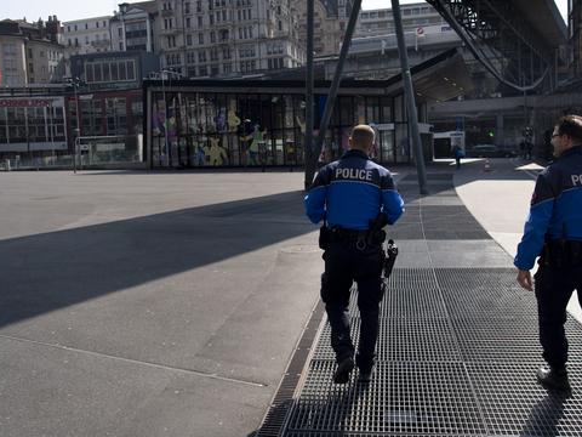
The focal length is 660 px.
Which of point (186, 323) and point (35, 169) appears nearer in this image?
point (186, 323)

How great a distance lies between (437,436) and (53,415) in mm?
2390

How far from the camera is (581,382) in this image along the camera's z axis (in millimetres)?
4558

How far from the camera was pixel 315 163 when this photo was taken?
21.7 metres

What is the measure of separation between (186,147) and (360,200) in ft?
149

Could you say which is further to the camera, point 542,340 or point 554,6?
point 554,6

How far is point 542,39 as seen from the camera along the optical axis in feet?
154

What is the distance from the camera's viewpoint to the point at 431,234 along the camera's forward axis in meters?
11.6

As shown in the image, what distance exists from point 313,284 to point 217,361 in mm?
2981

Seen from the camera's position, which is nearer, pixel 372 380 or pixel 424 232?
pixel 372 380

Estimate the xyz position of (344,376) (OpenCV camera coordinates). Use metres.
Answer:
(0.38, 1.10, 4.55)

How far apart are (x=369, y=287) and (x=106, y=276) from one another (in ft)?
16.6

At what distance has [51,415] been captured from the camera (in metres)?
4.23

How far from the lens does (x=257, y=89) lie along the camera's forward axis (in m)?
46.4

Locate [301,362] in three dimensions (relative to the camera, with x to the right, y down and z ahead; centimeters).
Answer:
(8, 113, 517)

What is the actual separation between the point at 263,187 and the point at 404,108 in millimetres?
23054

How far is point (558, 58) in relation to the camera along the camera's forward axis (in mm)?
51449

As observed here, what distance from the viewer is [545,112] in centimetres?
4052

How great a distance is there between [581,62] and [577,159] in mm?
40480

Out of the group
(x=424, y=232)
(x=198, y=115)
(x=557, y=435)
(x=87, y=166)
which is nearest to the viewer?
(x=557, y=435)

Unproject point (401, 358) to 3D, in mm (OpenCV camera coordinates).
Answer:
(877, 1108, 5161)

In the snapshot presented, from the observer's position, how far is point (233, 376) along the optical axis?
492cm

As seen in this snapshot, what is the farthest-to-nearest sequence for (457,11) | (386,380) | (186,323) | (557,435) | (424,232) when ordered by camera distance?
(457,11), (424,232), (186,323), (386,380), (557,435)
